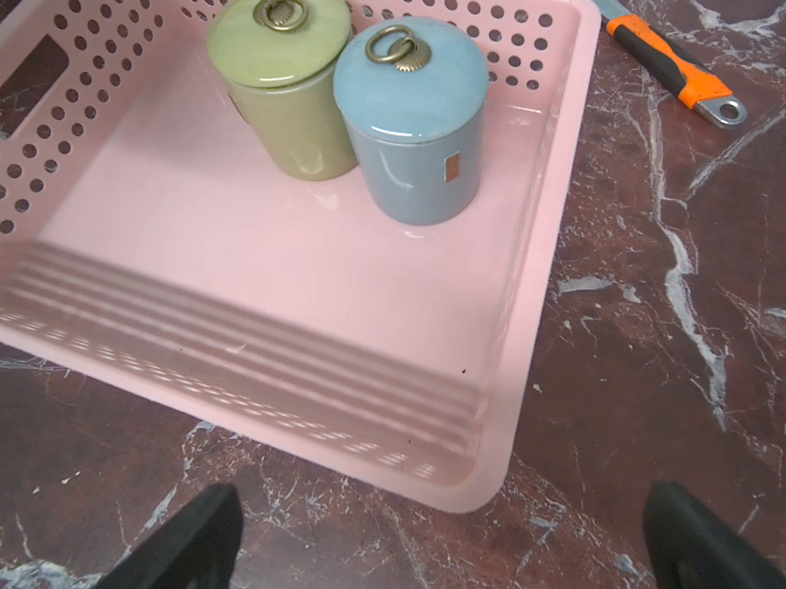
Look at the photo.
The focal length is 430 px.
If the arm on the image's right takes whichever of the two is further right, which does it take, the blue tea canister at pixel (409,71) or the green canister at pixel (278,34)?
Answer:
the blue tea canister
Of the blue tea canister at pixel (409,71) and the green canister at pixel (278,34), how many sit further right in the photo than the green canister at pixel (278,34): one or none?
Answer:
one
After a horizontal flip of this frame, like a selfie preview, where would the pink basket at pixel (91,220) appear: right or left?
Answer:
right
